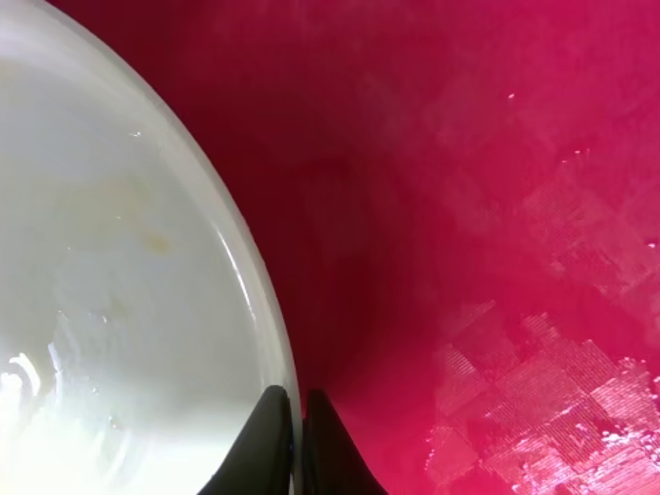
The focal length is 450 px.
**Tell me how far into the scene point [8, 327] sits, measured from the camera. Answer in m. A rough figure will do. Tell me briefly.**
From the lens, point [8, 327] is about 0.11 metres away.

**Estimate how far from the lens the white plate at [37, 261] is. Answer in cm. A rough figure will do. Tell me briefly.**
The distance from the camera to the white plate at [37, 261] is 11 centimetres.

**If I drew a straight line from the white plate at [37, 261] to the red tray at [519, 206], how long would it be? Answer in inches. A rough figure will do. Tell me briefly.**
The distance from the white plate at [37, 261] to the red tray at [519, 206] is 4 inches.

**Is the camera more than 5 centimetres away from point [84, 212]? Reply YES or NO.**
YES

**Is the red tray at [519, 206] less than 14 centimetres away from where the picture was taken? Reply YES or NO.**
YES

